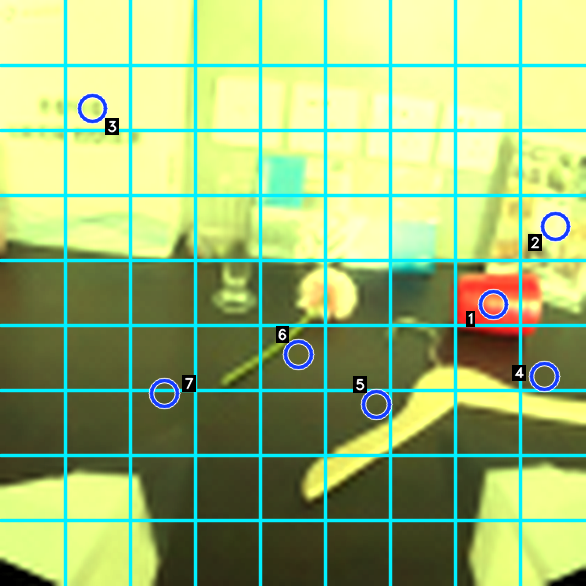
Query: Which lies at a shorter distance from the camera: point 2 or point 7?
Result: point 7
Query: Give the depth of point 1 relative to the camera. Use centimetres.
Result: 48.4
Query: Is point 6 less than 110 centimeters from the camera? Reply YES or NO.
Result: YES
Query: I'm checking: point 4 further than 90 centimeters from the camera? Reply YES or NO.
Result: NO
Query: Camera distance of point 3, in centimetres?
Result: 50.9
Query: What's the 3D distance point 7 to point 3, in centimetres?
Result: 34.2
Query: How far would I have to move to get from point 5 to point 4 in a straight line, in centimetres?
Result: 18.5
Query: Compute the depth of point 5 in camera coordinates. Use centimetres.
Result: 40.7
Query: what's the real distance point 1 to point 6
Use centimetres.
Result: 21.0
